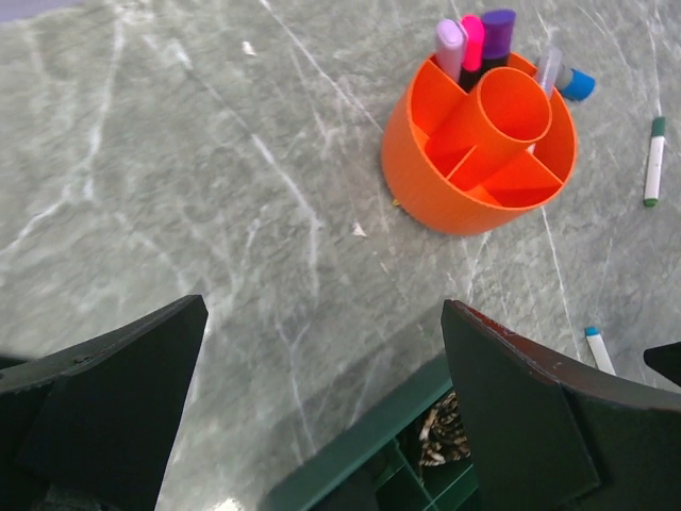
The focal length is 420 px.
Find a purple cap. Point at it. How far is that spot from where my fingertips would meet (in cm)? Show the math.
Where the fingertips would meet: at (322, 307), depth ≈ 14.9 cm
Purple cap: at (497, 21), depth ≈ 31.0 cm
Ahead = object depth - fingertip depth = 31.0 - 14.9 = 16.1 cm
Right of the fingertips ≈ 12.5 cm
Down from the fingertips ≈ -19.6 cm
Distance = √(ahead² + right² + down²) = √(16.1² + 12.5² + (-19.6)²) = 28.3 cm
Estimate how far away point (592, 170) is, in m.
0.47
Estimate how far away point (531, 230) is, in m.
0.43
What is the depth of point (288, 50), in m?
0.40
